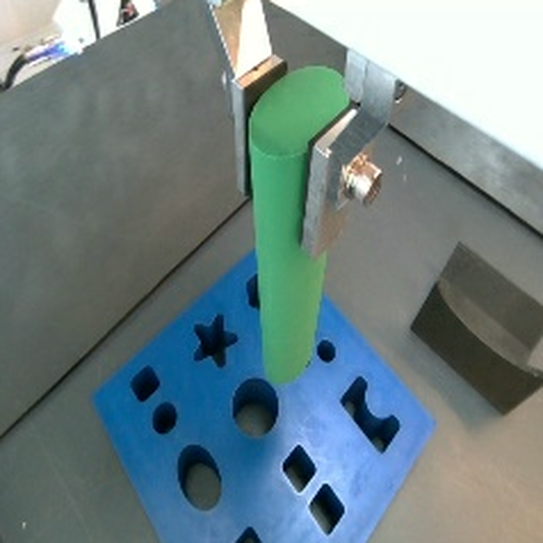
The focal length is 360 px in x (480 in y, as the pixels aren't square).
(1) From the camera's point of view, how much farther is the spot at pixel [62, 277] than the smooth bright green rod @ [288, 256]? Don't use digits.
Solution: Eight inches.
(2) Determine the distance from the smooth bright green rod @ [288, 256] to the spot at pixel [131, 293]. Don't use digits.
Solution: Twelve inches.
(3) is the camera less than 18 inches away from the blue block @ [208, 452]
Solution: Yes.
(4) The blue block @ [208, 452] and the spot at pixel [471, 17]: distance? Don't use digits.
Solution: Twelve inches.
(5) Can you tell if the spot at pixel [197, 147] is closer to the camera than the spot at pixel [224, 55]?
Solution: No.
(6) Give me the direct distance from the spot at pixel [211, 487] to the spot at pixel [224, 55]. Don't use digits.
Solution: Twelve inches.
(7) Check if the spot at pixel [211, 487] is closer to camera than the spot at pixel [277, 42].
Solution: Yes.
